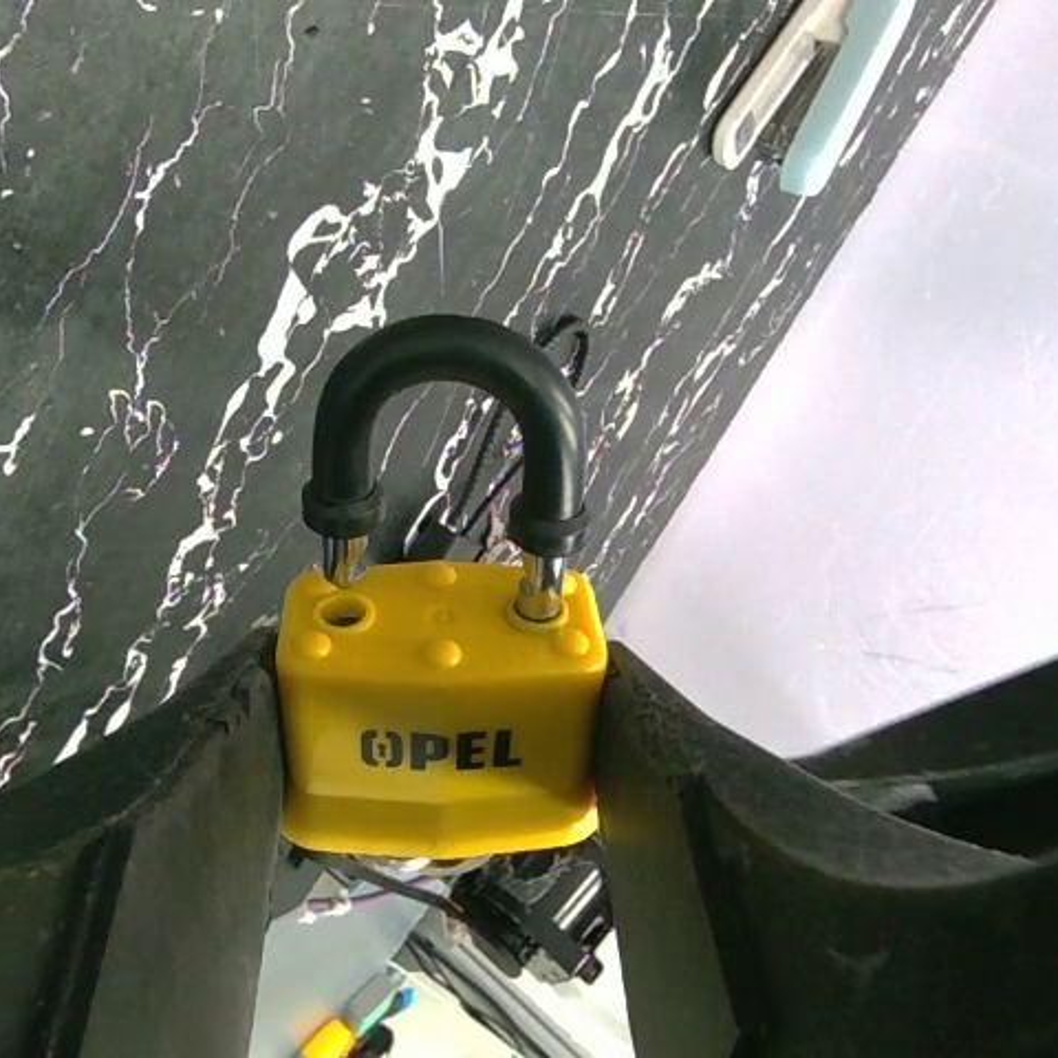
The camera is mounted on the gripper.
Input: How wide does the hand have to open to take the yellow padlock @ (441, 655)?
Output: 4.2 cm
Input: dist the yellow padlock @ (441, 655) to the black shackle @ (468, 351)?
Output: 3.9 cm
